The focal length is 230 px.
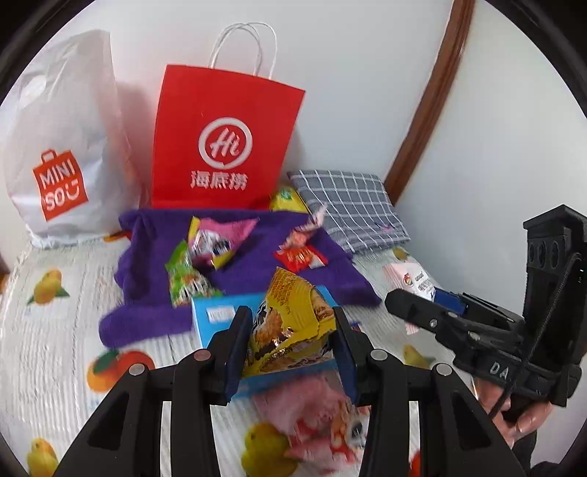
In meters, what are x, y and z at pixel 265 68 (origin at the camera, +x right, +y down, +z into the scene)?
(-0.046, -0.358, 0.322)

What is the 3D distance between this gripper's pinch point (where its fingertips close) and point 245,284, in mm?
185

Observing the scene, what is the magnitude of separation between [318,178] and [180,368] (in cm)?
51.4

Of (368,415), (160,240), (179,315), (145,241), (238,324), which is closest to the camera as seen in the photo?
(238,324)

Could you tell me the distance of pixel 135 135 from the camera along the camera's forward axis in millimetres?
301

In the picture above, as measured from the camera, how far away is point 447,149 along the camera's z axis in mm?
514

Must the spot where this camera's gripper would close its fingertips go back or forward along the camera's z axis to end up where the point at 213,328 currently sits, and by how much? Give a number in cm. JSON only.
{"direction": "forward", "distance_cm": 4.8}

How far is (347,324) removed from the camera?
0.102 metres

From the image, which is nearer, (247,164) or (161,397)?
(161,397)

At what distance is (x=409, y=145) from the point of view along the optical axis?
58.9cm

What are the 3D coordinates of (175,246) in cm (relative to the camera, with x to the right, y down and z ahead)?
(-17.6, -1.2, 31.7)

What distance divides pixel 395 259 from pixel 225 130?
465 millimetres

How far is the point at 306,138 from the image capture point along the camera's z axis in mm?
478

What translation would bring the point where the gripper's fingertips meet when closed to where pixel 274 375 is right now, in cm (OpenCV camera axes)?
(-1.3, 7.1, 4.7)

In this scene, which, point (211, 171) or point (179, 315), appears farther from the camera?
point (211, 171)

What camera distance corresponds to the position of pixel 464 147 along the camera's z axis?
0.463 m

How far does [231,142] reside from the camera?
1.017 ft

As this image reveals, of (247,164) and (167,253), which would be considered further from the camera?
(247,164)

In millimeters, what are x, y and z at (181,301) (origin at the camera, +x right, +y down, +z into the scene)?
(-117, 51, 222)

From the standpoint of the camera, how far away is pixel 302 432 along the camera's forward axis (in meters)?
0.160

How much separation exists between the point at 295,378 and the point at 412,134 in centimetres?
73.9

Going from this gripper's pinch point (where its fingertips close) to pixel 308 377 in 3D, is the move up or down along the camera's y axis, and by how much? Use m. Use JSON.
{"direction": "down", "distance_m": 0.082}

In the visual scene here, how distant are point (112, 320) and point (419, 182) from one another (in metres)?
0.814

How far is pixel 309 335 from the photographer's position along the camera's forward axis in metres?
0.094

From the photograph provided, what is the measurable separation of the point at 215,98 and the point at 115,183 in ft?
0.625

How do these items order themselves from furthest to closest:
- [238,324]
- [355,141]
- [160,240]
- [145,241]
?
1. [355,141]
2. [160,240]
3. [145,241]
4. [238,324]

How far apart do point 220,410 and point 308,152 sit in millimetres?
532
